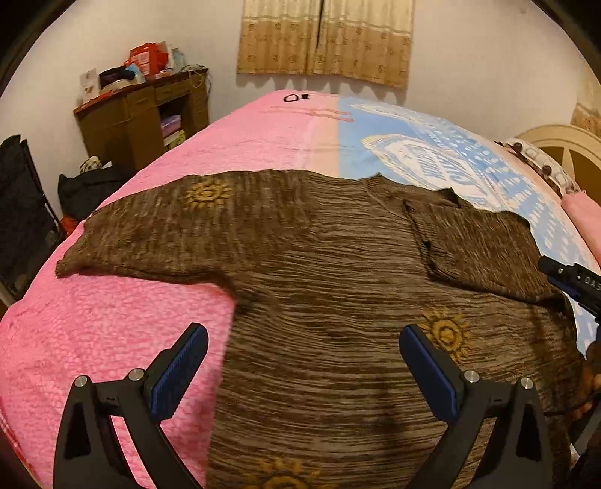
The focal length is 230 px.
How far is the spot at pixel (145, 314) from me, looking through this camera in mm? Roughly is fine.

144 millimetres

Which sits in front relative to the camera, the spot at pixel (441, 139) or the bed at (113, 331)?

The bed at (113, 331)

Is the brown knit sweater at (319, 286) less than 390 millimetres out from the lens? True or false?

True

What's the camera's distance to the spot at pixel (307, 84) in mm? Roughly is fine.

1592 millimetres

